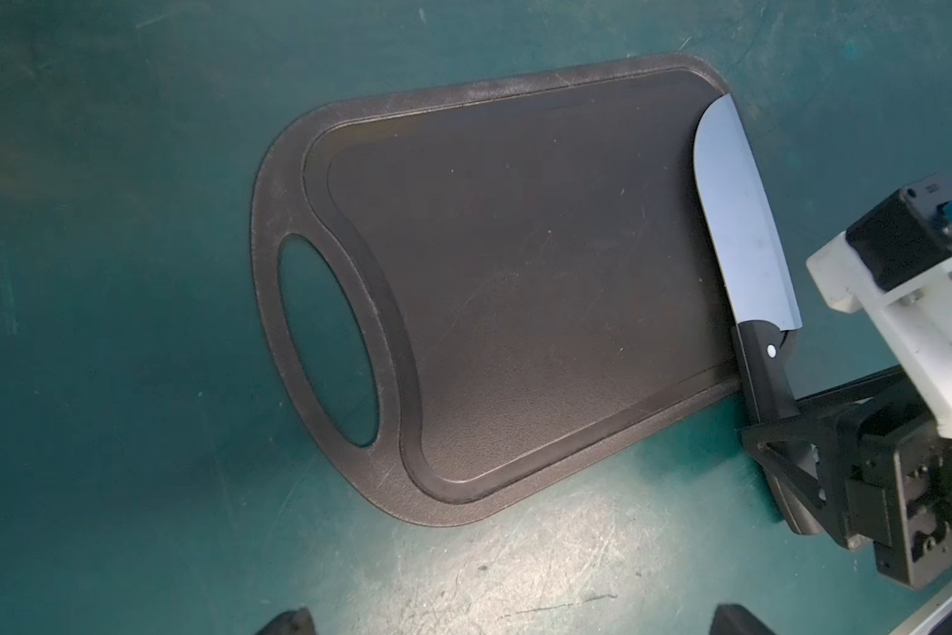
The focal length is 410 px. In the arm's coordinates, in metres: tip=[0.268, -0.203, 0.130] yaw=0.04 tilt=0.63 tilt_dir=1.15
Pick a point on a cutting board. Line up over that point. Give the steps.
Cutting board: at (507, 270)
Where the gripper would land: (446, 499)
Gap right in the image ≈ 0.031 m
Gap up in the image ≈ 0.110 m
Image right, in the arm's axes = (cos(yaw), sin(yaw)) = (cos(0.04), sin(0.04)) = (0.999, 0.040)
Image up, in the arm's axes = (-sin(yaw), cos(yaw)) = (-0.040, 0.999)
Move = gap right × image right + gap up × image up = 0.031 × (0.999, 0.040) + 0.110 × (-0.040, 0.999) = (0.027, 0.111) m
Goal = tip + move = (0.268, -0.203) + (0.027, 0.111) = (0.295, -0.092) m
Length of the move = √(0.027² + 0.111²) = 0.114 m
Lined up before the move (within 0.02 m)? 0.114 ≥ 0.02, so no
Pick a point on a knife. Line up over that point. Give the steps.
Knife: at (742, 219)
Where the gripper would land: (446, 499)
Gap right in the image ≈ 0.183 m
Gap up in the image ≈ 0.152 m
Image right, in the arm's axes = (cos(yaw), sin(yaw)) = (cos(0.04), sin(0.04)) = (0.999, 0.040)
Image up, in the arm's axes = (-sin(yaw), cos(yaw)) = (-0.040, 0.999)
Move = gap right × image right + gap up × image up = 0.183 × (0.999, 0.040) + 0.152 × (-0.040, 0.999) = (0.177, 0.159) m
Goal = tip + move = (0.268, -0.203) + (0.177, 0.159) = (0.445, -0.044) m
Length of the move = √(0.177² + 0.159²) = 0.238 m
Lined up before the move (within 0.02 m)? 0.238 ≥ 0.02, so no
